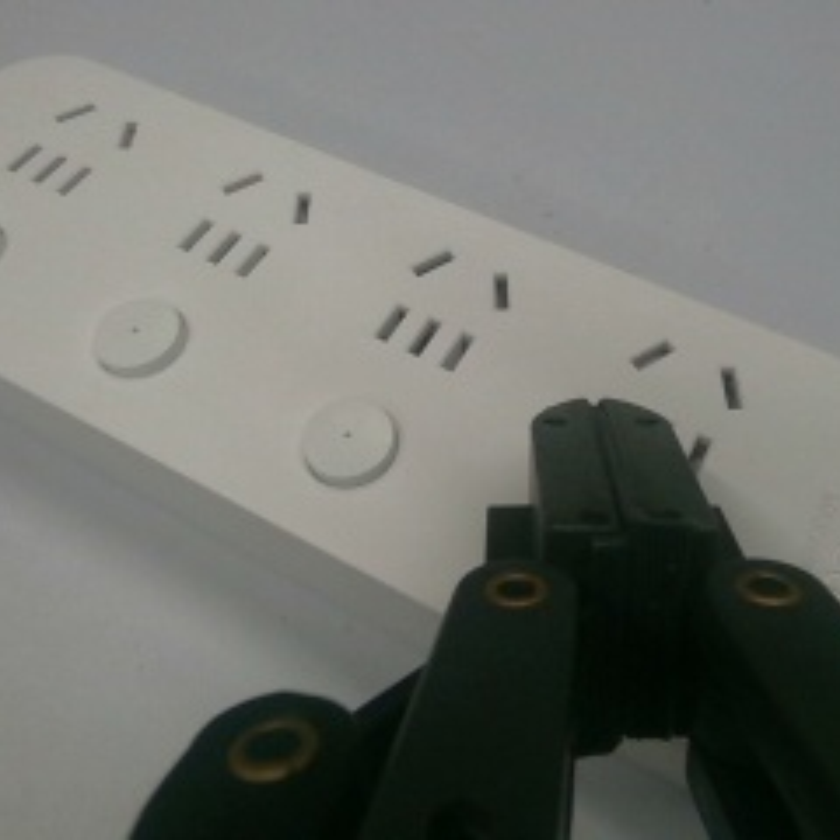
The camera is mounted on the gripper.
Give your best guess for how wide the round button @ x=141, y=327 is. 1.5 centimetres
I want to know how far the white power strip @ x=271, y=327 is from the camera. 12.7 centimetres
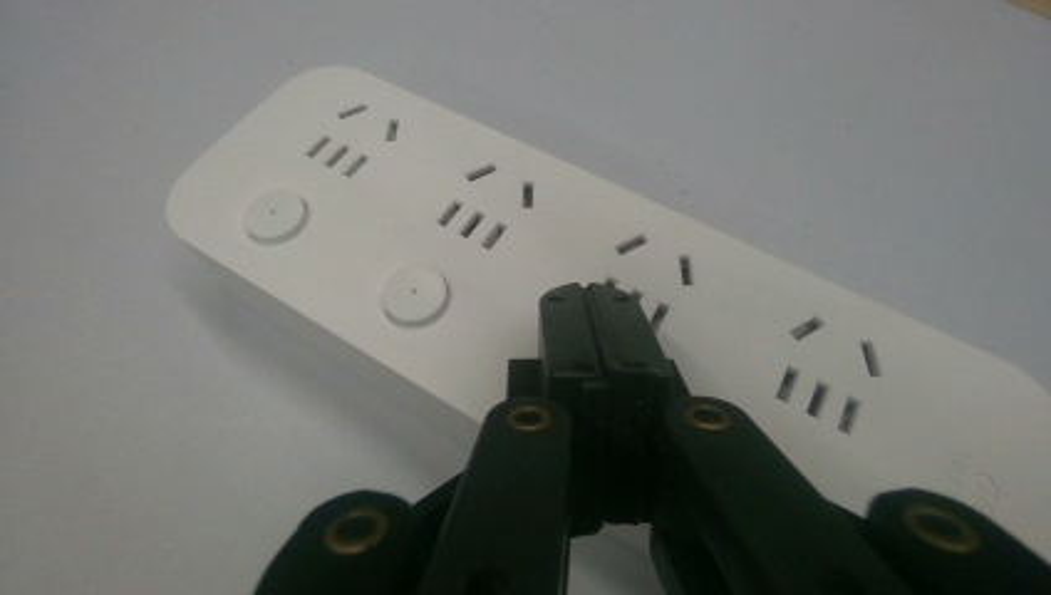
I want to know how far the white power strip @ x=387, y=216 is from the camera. 12.9 centimetres
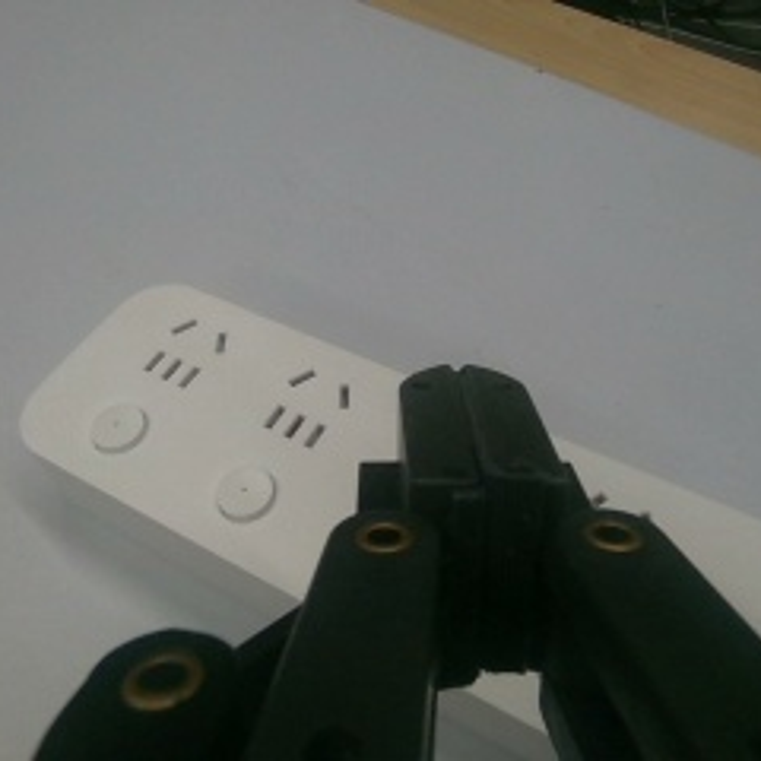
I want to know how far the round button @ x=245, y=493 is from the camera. 17.0 centimetres
